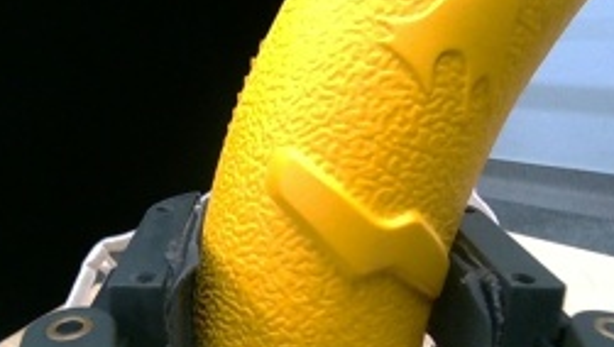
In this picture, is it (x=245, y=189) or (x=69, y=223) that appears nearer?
(x=245, y=189)

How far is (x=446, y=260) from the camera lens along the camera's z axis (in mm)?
80

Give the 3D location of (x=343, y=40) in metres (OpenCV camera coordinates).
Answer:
(0.005, -0.017, 0.071)

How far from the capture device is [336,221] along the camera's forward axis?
7.2 cm

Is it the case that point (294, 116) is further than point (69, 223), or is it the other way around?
point (69, 223)

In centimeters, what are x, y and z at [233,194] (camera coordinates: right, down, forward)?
(-1.1, 0.3, 7.9)

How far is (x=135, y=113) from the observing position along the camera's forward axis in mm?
1357

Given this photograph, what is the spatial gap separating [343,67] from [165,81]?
139.9cm

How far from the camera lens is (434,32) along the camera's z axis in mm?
69

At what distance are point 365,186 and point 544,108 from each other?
1.662 metres

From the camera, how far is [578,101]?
4.970ft

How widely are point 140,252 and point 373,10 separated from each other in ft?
0.157

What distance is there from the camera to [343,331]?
7.5 cm

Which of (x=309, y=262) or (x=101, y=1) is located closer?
(x=309, y=262)

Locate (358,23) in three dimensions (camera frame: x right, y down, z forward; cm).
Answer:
(0.6, -1.9, 7.0)

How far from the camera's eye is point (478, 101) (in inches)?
2.90

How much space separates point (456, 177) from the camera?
0.076 m

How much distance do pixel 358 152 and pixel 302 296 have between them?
0.071ft

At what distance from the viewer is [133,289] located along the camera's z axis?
0.070 m
